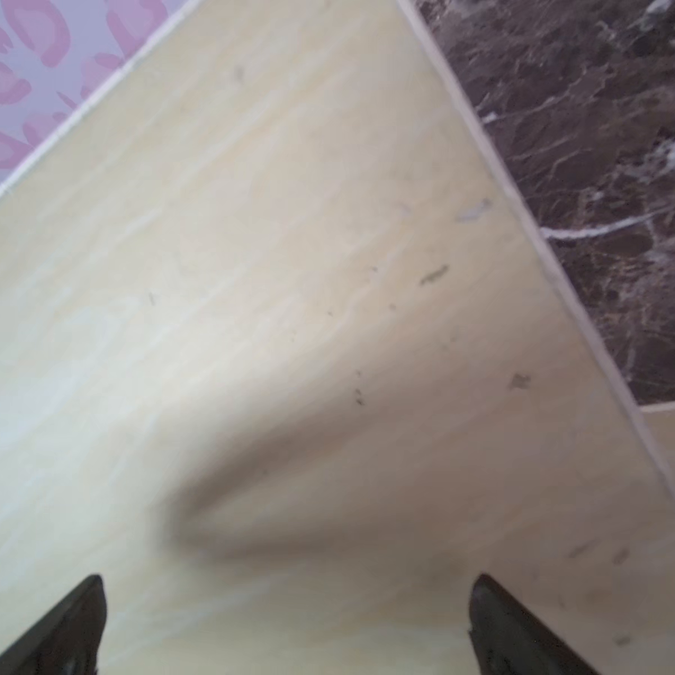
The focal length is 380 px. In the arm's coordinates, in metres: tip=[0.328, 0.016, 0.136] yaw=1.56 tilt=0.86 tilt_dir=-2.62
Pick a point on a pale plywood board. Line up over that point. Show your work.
Pale plywood board: pixel (237, 378)
Going straight down, the gripper lands at: (306, 544)
Offset right in the picture ≈ -0.008 m
Offset up in the picture ≈ 0.040 m
Picture right, in the arm's axes = (cos(yaw), sin(yaw)) = (cos(1.56), sin(1.56)) = (0.011, 1.000)
Picture up, in the arm's axes = (-sin(yaw), cos(yaw)) = (-1.000, 0.011)
Move = offset right · picture right + offset up · picture up = -0.008 · (0.011, 1.000) + 0.040 · (-1.000, 0.011) = (-0.040, -0.008) m
New position = tip + move = (0.328, 0.016) + (-0.040, -0.008) = (0.288, 0.008) m
Length of the move = √((-0.040)² + (-0.008)²) = 0.041 m
Lined up already (within 0.02 m)? 0.041 ≥ 0.02, so no
